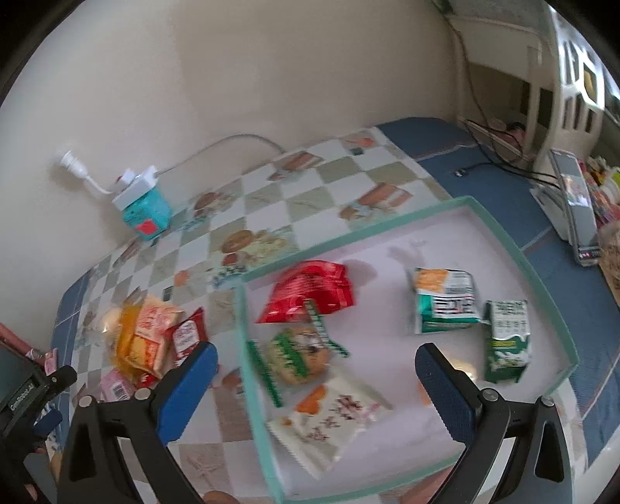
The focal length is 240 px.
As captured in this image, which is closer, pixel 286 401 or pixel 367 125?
pixel 286 401

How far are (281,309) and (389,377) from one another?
0.11 metres

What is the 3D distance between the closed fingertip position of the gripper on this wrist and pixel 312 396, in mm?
77

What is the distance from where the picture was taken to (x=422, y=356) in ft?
0.31

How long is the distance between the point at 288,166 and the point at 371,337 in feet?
1.12

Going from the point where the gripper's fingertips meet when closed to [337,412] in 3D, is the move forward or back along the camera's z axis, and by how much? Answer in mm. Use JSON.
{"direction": "forward", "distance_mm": 33}

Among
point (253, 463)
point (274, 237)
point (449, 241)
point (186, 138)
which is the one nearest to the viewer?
point (253, 463)

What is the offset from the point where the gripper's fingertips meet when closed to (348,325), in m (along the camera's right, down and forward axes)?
(0.032, 0.013, 0.093)

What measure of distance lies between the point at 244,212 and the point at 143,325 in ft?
0.76

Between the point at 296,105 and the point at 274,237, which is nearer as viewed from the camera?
the point at 274,237

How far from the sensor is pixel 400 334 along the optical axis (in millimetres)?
204

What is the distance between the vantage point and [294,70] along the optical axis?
320 millimetres

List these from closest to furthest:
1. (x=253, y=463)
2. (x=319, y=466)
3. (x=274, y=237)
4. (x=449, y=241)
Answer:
(x=319, y=466) < (x=253, y=463) < (x=449, y=241) < (x=274, y=237)

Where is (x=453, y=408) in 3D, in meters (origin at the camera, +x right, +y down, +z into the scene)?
(0.050, 0.048, 0.064)

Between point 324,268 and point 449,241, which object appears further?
point 449,241

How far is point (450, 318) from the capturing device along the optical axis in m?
0.17

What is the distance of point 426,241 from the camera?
251mm

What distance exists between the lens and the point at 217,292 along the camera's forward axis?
0.29 meters

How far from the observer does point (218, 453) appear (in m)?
0.18

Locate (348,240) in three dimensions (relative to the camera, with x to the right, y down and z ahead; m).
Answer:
(0.037, -0.035, 0.252)

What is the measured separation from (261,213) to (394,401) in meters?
0.31

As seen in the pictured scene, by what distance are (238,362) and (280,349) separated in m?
0.07

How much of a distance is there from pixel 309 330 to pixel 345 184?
0.779 ft

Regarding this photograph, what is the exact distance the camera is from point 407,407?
0.547 ft

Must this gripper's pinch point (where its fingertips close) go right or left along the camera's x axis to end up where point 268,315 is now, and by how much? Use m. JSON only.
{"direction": "left", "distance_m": 0.042}

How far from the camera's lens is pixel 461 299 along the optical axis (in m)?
0.18

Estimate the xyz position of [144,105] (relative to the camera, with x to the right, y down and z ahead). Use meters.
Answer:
(-0.312, -0.309, 0.270)
